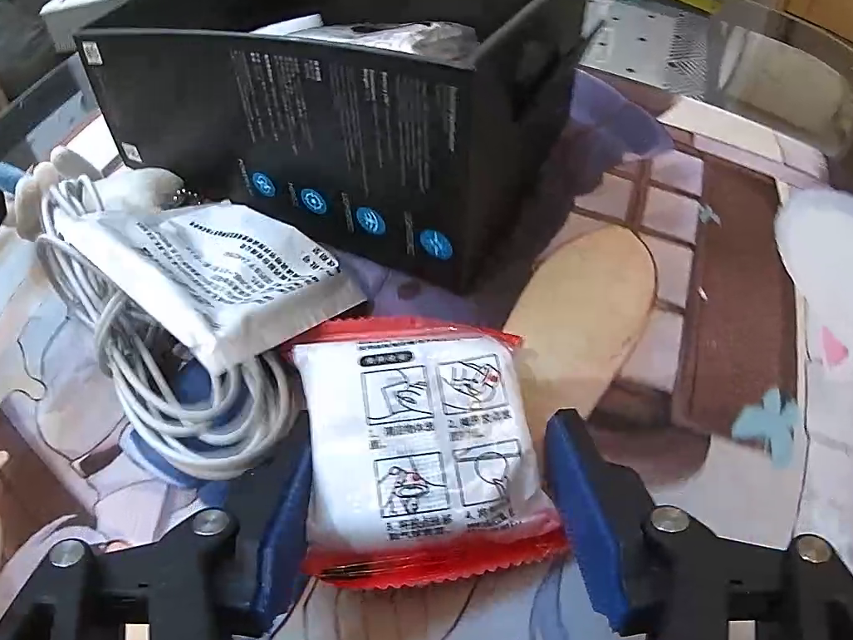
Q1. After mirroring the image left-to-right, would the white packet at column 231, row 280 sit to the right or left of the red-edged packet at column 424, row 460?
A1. Right

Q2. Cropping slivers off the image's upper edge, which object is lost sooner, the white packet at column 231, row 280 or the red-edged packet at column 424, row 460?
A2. The white packet

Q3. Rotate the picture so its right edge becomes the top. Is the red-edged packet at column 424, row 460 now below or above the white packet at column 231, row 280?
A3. Above

